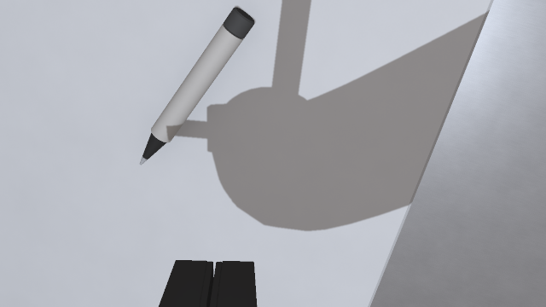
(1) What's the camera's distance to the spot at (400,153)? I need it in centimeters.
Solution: About 30.9cm
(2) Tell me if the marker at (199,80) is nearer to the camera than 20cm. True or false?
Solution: False
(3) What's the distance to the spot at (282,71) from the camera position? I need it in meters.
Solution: About 0.306m
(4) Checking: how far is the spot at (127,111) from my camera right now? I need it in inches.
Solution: About 13.2in
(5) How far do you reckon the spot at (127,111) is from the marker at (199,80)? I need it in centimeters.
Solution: About 6.6cm
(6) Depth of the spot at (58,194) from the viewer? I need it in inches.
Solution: About 14.5in
